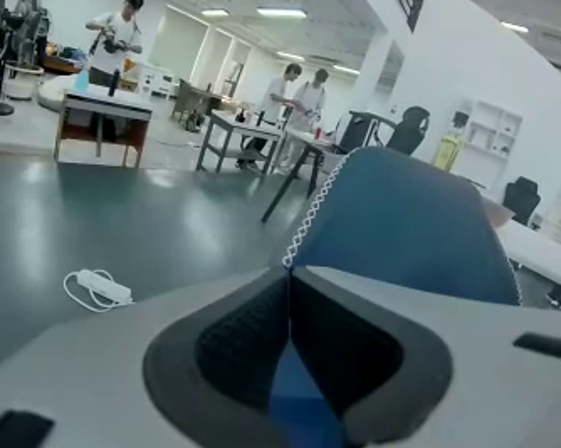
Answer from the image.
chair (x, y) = (405, 222)
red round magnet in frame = no
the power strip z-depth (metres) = 0.82
